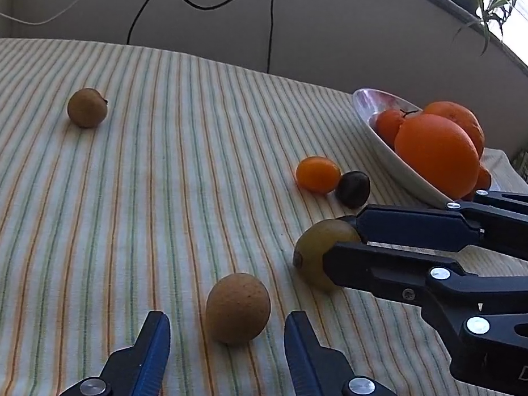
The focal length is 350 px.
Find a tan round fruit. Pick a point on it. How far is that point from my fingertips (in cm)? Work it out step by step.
Where the fingertips would meet: pixel (227, 322), depth ≈ 13.1 cm
Tan round fruit: pixel (237, 316), depth ≈ 12.5 cm
Forward = object depth − fingertip depth = 12.5 − 13.1 = -0.6 cm
Right of the fingertips ≈ 0.4 cm
Down from the fingertips ≈ -0.4 cm
Straight-line distance = √(forward² + right² + down²) = √((-0.6)² + 0.4² + (-0.4)²) = 0.8 cm
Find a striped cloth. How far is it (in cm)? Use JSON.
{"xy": [6, 222], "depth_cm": 14.1}
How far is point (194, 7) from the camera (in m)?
0.422
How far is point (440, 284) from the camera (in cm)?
9.2
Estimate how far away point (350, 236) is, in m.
0.155
